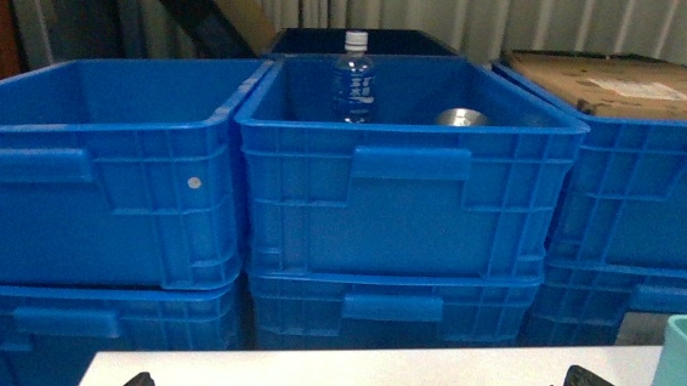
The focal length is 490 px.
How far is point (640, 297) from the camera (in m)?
0.535
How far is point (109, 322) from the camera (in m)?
0.475
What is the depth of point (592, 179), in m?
0.492
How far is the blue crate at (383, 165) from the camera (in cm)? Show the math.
Real size ≈ 29.3 cm
Edge pixels: (246, 161), (565, 171)
Size in the image = sqrt((565 - 246)^2 + (171 - 161)^2) = 319 px
Distance = focal length * real size / size in the image = 490 * 29.3 / 319 = 45.0 cm
